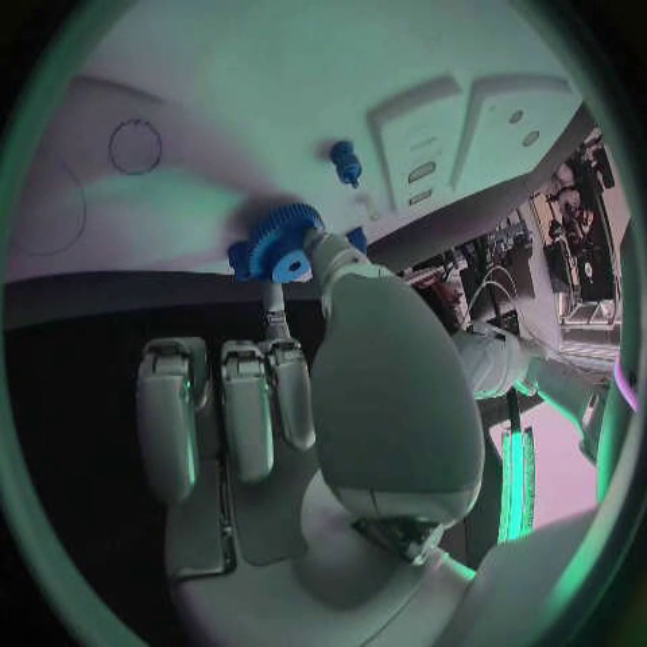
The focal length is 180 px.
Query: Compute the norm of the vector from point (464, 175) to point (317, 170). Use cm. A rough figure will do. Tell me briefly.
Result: Between point (464, 175) and point (317, 170), the distance is 14 centimetres.
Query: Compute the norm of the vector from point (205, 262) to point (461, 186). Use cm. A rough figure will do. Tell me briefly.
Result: Between point (205, 262) and point (461, 186), the distance is 26 centimetres.
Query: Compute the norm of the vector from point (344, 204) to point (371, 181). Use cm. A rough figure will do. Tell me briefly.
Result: Between point (344, 204) and point (371, 181), the distance is 3 centimetres.
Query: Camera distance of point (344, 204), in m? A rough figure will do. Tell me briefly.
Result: From the lens, point (344, 204) is about 0.14 metres away.
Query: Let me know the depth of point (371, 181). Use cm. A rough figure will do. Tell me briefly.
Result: Seen from the camera, point (371, 181) lies at a depth of 12 centimetres.
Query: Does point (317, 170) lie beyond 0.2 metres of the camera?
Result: No
